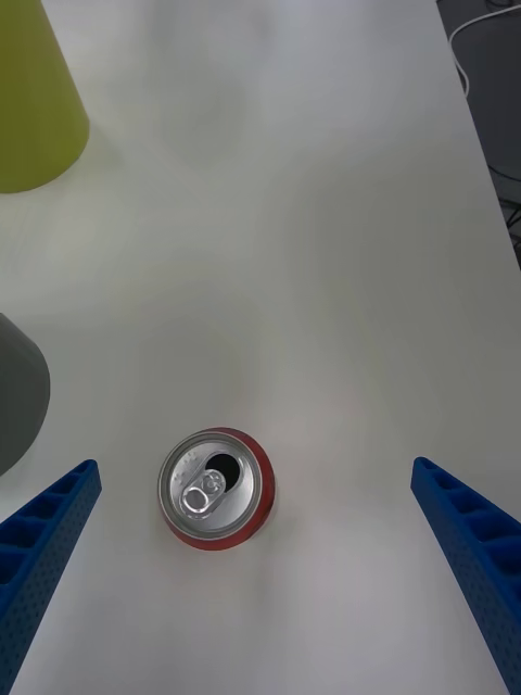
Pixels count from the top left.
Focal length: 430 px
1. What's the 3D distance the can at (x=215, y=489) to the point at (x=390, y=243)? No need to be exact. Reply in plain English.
Somewhere around 31 cm.
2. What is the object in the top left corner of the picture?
A yellow-green, round-based container
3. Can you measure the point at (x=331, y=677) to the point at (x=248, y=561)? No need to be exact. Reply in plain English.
I'd say 9 cm.
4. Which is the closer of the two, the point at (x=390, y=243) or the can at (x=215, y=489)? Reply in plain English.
Looks like the can at (x=215, y=489).
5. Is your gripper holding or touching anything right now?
No, my gripper is open and isn't holding or touching anything.
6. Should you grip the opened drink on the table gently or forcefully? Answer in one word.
Gently
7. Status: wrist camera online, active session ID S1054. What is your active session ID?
My active session ID is S1054.
